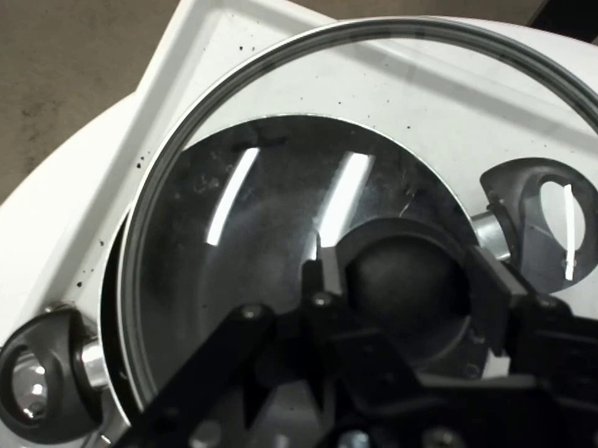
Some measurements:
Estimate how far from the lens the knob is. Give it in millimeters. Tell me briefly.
Close to 161 mm.
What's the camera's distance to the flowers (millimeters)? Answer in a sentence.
I don't see any flowers in this image.
